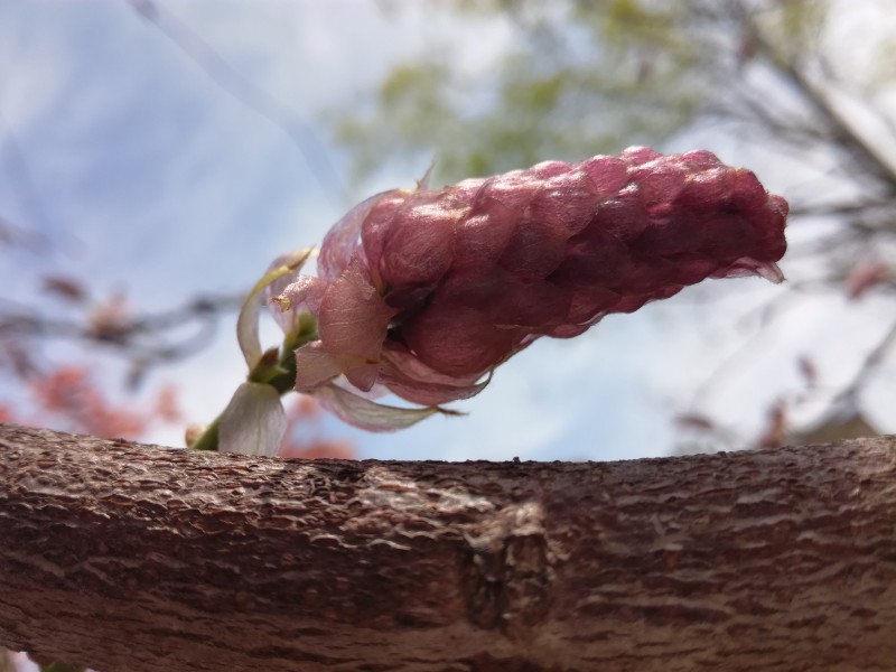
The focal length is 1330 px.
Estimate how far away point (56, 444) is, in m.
0.066
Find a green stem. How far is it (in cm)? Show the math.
Position in the image: (269, 374)
Edge pixels: (199, 449), (316, 320)
Size in the image = sqrt((316 - 199)**2 + (449 - 320)**2) = 174 px
Real size ~ 1.1 cm
Depth = focal length * real size / size in the image = 1330 * 1.1 / 174 = 8.4 cm
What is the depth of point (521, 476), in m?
0.063
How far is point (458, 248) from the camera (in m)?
0.072
